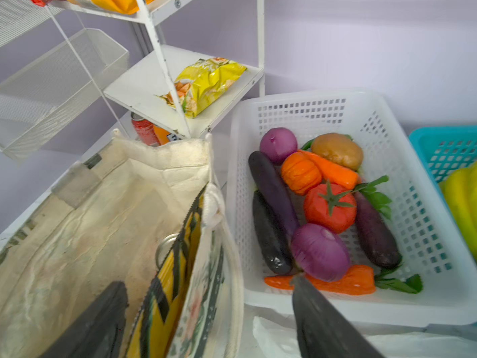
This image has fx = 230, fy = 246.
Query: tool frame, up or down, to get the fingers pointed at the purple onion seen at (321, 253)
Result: down
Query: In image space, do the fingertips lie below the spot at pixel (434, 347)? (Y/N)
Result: N
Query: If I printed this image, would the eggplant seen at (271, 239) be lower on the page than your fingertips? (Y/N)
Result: N
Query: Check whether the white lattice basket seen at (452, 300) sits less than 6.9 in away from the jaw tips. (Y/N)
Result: N
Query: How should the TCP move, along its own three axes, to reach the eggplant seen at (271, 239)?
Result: right: 4.1 in, then down: 6.8 in, then forward: 7.8 in
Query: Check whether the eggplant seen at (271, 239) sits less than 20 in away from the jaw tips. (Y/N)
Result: Y
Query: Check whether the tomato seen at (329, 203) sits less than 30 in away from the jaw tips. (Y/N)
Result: Y
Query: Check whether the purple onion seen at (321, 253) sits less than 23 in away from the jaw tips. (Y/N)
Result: Y
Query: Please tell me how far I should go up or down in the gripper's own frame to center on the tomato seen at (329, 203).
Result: down: 4.7 in
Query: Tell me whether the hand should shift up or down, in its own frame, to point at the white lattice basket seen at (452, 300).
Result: down
